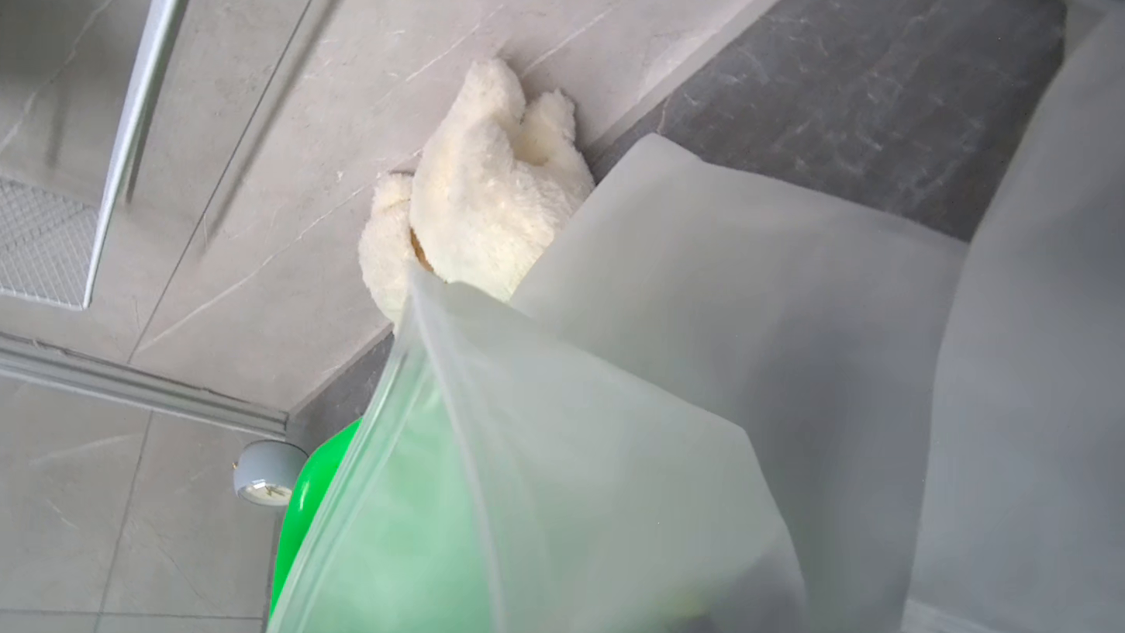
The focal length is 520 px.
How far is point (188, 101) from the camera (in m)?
0.406
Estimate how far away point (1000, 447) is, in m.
0.176
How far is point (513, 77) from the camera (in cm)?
34.9
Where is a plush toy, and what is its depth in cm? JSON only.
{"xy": [499, 184], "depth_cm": 32.4}
